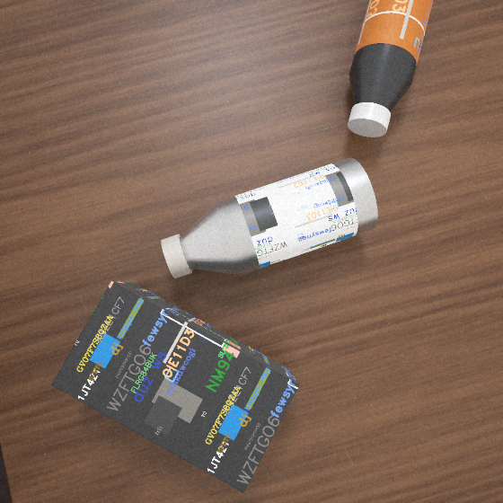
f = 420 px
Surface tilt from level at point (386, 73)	23°
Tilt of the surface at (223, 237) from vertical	64°
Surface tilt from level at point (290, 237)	35°
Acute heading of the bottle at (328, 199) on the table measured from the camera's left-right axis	19°
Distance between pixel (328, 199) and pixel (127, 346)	6.4 in
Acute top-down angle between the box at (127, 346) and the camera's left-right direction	29°
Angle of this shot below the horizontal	84°
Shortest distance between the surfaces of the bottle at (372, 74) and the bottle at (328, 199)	1.2 in
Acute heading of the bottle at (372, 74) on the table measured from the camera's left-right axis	74°
